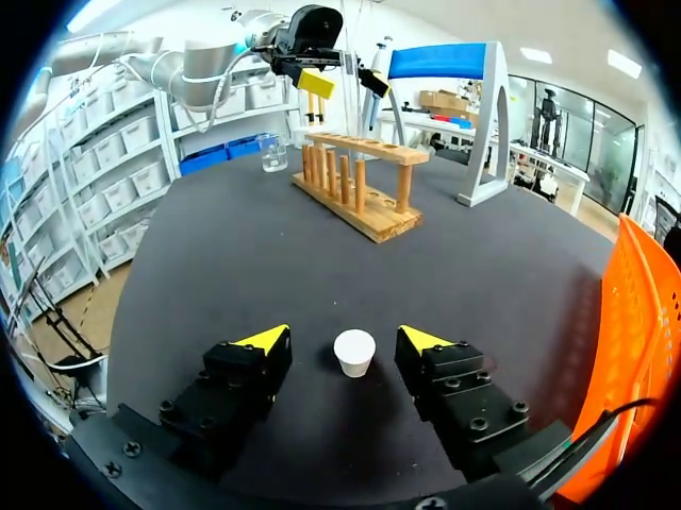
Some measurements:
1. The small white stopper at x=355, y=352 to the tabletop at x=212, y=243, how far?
22.3 cm
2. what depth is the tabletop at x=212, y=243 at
24.0 cm
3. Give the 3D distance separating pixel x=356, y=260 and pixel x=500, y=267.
14.5 cm
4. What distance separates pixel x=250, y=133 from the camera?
197.7 cm
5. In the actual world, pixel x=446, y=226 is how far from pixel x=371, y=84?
21.1 cm
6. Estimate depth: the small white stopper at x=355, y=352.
10.5 cm
